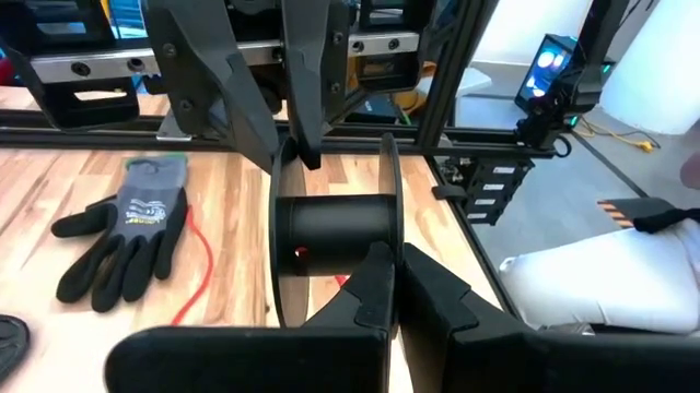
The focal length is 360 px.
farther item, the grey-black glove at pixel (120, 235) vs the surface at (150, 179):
the surface at (150, 179)
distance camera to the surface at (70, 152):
0.52 m
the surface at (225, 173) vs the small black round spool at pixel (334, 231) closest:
the small black round spool at pixel (334, 231)
